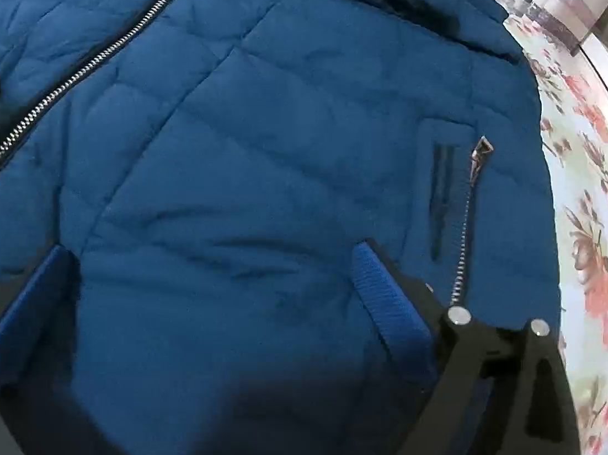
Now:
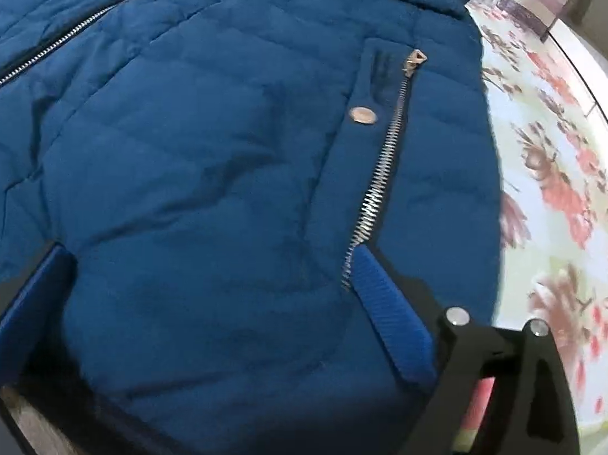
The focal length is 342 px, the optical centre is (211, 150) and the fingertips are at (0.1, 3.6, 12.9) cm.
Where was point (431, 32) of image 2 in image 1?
[491, 96]
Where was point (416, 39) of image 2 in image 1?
[476, 113]
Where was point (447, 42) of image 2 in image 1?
[510, 110]
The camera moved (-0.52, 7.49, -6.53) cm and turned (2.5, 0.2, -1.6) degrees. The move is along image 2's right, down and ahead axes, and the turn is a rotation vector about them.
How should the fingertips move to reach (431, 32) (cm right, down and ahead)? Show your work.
Match in image 1: (491, 96)
Lens distortion: too large to triangulate
Depth by eye ≈ 23.1 cm
Right of the camera ≈ 18.4 cm
Down from the camera ≈ -9.9 cm
Offset = (right, down, depth) - fingertips = (18.4, -9.9, 23.1) - (0.1, 3.6, 12.9) = (18.3, -13.5, 10.2) cm
Is that point where the fingertips would close? no
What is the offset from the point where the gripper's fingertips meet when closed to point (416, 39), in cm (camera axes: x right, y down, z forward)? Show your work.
Match in image 1: (476, 113)
Lens distortion: too large to triangulate
Depth by eye ≈ 22.0 cm
Right of the camera ≈ 15.8 cm
Down from the camera ≈ -8.6 cm
Offset = (right, down, depth) - fingertips = (15.8, -8.6, 22.0) - (0.1, 3.6, 12.9) = (15.7, -12.2, 9.1) cm
Is that point where the fingertips would close? no
